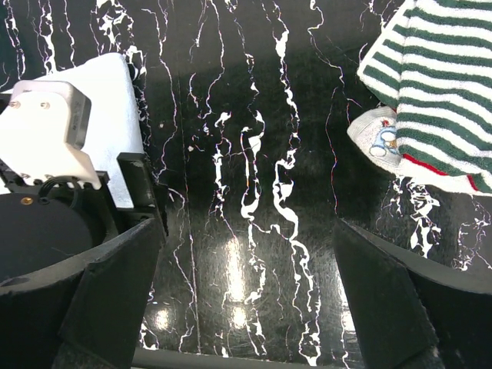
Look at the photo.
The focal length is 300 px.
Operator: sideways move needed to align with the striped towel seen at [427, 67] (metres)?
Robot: Right by 0.162 m
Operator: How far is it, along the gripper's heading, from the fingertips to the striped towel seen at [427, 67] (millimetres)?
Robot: 171 mm
